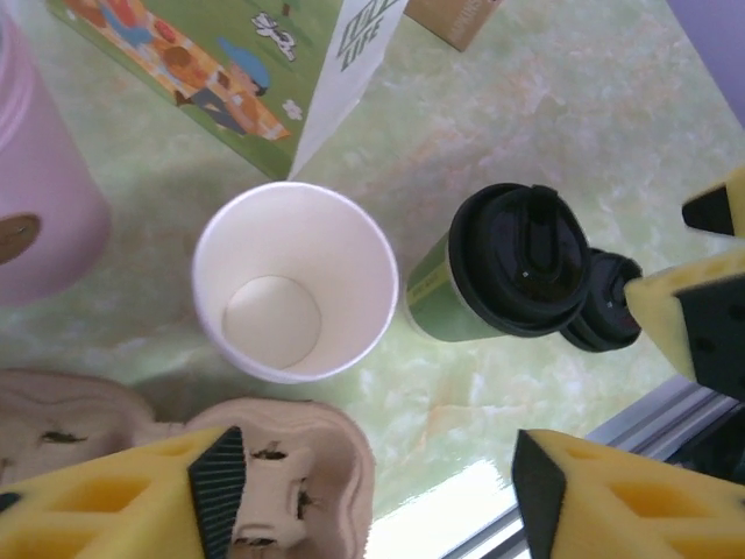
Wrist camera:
1. Which side of the photo, bottom or top, should a crop start from so that the brown pulp cup carrier disappears before the unlidded paper cup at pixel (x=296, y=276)?
bottom
2. To pass between the round black lid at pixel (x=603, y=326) and the unlidded paper cup without going around either, which side of the round black lid should the fingers skim past, left or right?
left
3. Would the unlidded paper cup have a smaller row number than the brown pulp cup carrier in an image array where row 0 is the top?
yes
4. Of the two sideways gaps around the round black lid, is the gap to the left border the smaller one?
no
